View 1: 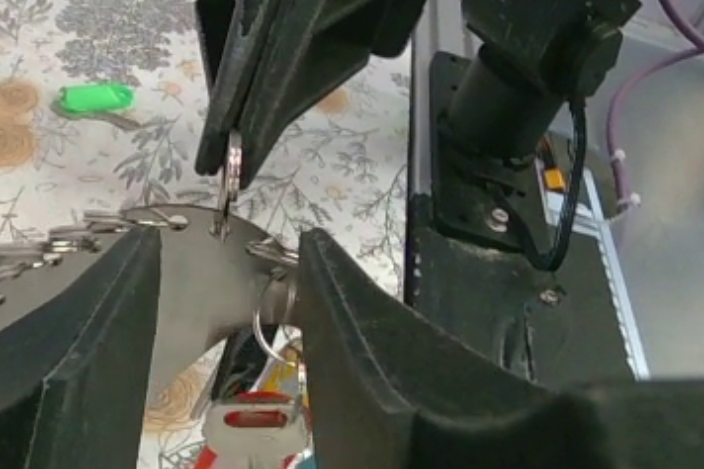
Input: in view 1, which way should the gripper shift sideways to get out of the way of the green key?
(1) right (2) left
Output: 1
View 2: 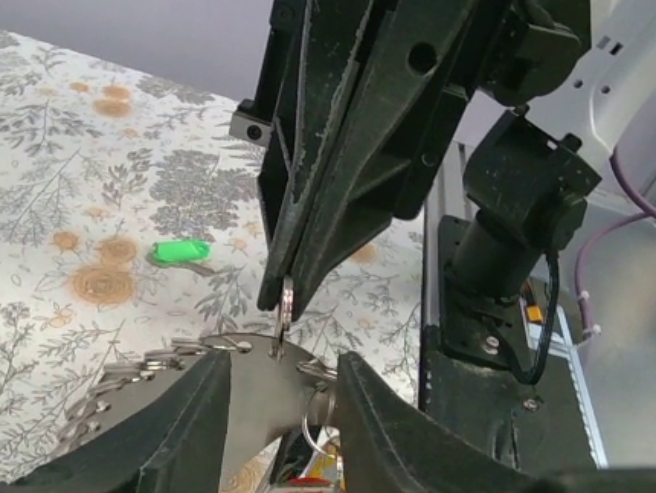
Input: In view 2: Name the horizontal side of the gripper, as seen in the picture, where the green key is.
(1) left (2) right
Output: 1
